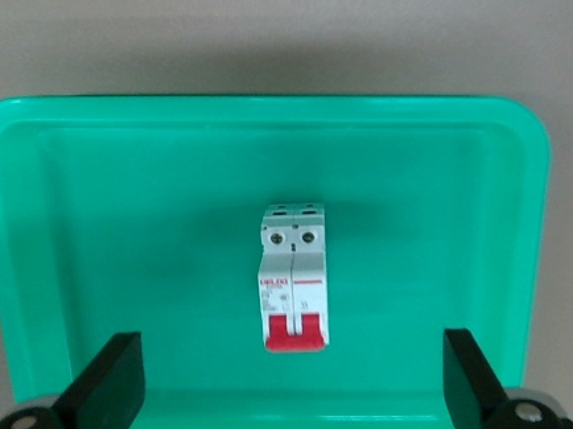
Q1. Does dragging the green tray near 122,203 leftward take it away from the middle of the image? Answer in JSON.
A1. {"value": "yes"}

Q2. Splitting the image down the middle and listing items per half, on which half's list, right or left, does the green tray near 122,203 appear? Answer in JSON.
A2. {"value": "left"}

